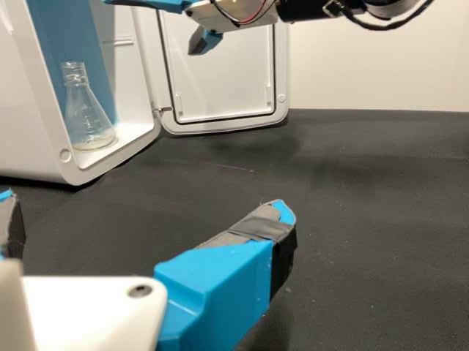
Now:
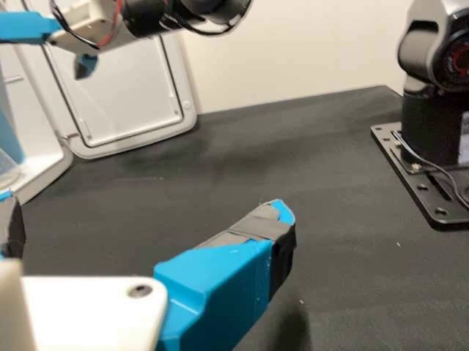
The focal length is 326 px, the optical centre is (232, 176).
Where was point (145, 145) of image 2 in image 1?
[231, 130]
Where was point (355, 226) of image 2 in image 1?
out of view
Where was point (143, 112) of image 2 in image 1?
[237, 97]
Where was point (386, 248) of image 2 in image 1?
out of view
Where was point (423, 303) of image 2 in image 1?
out of view
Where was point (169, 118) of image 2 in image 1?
[261, 108]
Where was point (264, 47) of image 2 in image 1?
[377, 50]
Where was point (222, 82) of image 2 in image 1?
[320, 79]
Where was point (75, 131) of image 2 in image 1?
[169, 105]
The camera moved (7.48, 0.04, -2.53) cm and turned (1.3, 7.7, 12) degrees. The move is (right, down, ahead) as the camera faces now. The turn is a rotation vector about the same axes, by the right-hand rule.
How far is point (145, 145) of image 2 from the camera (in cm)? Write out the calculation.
Match in image 1: (231, 130)
Lens distortion: small
Corrected for the turn = (231, 130) rotated by (-1.3, -7.7, -12) degrees = (178, 143)
Disparity in x = 178 - 145 = 33 px
Pixels from centre = 178 - 232 = -54 px
Depth = (focal length · move right - pixels from centre · move ahead) / disparity = (326 · 7.48 - (-54) · (-2.53)) / 33 = (2438.48 - 136.62) / 33 = 2301.86 / 33 = 69.8 cm
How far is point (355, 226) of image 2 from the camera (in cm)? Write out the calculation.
Match in image 1: out of view, so can't triangulate
Estimated depth ≈ 32.6 cm
